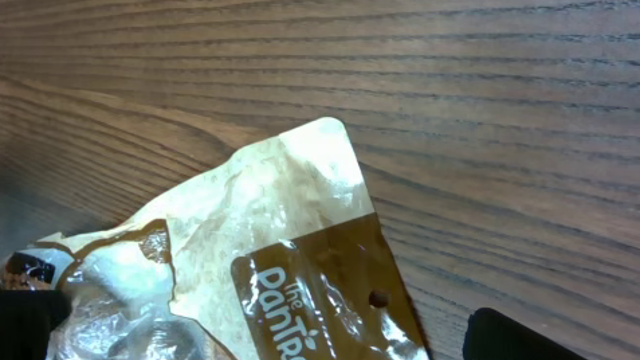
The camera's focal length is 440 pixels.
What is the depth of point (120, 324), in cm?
22.9
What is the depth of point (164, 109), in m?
0.221
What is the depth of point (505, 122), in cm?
15.1
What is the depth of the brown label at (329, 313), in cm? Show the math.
Actual size: about 7.0 cm
Endpoints: (254, 339), (402, 288)
Size in pixels = sqrt((402 - 254)^2 + (339 - 288)^2) = 157 px
Distance from the camera = focal length * actual size / size in pixels = 440 * 7.0 / 157 = 19.6 cm
